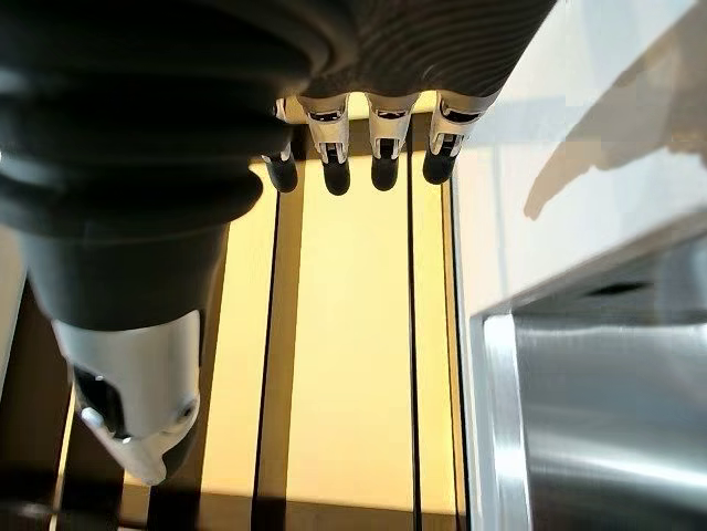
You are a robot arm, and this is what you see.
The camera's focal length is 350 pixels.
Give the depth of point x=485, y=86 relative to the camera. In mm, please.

96

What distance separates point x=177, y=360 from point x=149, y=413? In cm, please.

1.6

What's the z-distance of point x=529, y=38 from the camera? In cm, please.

8.1

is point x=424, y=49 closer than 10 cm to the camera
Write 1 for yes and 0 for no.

1

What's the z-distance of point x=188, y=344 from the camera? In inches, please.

3.1

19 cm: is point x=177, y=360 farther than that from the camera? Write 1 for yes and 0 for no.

0

